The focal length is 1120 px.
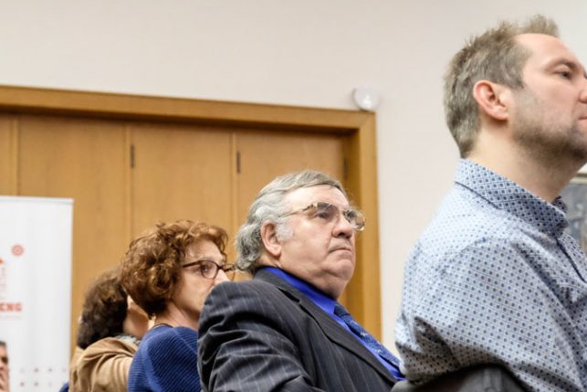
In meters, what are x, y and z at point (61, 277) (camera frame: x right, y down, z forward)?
(-1.20, 0.42, 5.87)

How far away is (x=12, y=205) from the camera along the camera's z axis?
5858 millimetres

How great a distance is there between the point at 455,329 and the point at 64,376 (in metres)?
4.61

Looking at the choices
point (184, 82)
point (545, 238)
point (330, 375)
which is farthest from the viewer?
point (184, 82)

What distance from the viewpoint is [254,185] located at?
245 inches

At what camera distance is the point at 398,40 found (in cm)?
651

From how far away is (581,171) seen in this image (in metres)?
6.57

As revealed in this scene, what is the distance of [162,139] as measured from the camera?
241 inches

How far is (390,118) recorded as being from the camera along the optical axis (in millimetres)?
6403

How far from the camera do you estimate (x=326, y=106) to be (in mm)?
6320

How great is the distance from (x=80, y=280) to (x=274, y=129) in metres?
1.36

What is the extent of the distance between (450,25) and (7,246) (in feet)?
9.26

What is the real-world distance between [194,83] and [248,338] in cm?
393

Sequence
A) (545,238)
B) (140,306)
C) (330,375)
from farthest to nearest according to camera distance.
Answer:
(140,306) > (330,375) > (545,238)

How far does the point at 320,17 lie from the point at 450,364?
5.00 meters

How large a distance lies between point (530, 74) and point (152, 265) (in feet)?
5.54

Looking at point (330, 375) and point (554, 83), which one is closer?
point (554, 83)

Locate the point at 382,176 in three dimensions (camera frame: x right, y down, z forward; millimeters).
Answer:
(505, -108, 6327)

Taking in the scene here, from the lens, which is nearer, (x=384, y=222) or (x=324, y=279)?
(x=324, y=279)

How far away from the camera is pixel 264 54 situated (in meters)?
6.26

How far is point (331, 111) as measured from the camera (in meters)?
6.30

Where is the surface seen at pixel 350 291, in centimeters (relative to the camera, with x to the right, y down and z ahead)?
(32, 54, 625)
